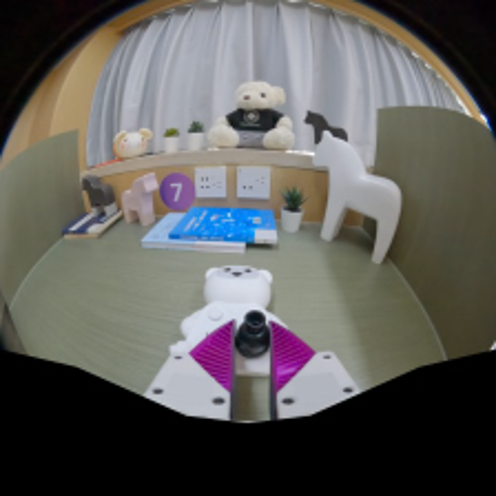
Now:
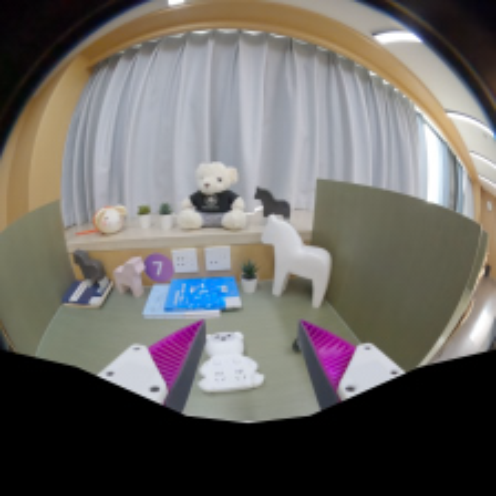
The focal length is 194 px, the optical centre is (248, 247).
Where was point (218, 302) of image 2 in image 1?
[244, 233]
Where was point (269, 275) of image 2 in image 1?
[317, 216]
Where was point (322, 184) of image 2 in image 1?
[385, 113]
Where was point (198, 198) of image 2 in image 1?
[236, 116]
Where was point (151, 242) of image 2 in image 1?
[171, 159]
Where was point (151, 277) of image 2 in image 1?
[167, 204]
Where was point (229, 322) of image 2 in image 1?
[255, 260]
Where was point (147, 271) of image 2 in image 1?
[162, 195]
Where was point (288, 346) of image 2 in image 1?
[338, 306]
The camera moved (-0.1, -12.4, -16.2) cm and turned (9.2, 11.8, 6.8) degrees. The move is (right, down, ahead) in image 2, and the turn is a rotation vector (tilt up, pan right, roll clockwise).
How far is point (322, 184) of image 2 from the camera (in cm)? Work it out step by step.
Match in image 1: (385, 113)
Lens distortion: too large to triangulate
Depth by eye ≈ 59.1 cm
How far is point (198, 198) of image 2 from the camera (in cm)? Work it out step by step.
Match in image 1: (236, 116)
Lens distortion: too large to triangulate
Depth by eye ≈ 68.3 cm
